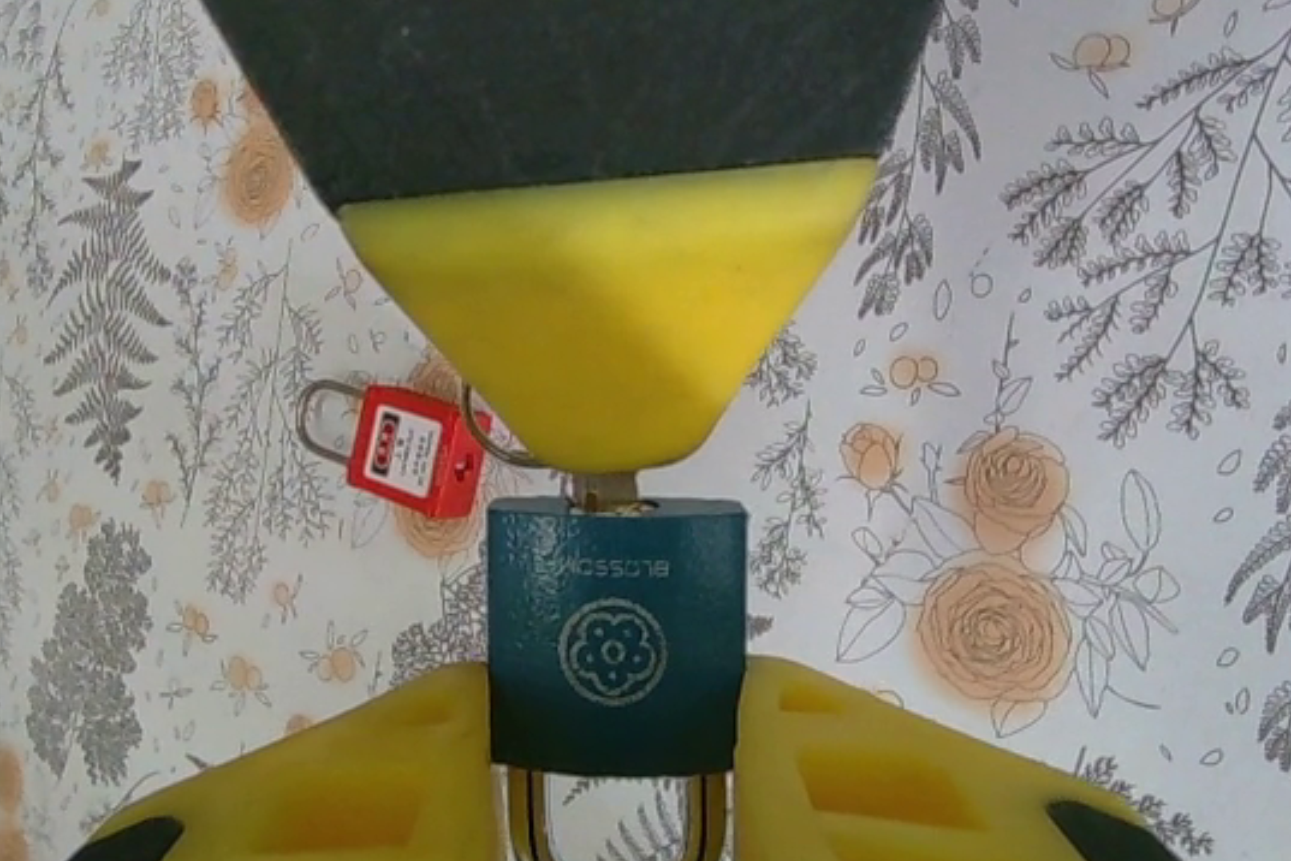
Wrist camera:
<question>To move the small red padlock at (419, 458) to the centre of the picture, should it be slid left or right?</question>
<answer>right</answer>
<question>Would a gripper entering from the right border of the photo reach the small red padlock at (419, 458) sooner than one entering from the left border?</question>
<answer>no</answer>
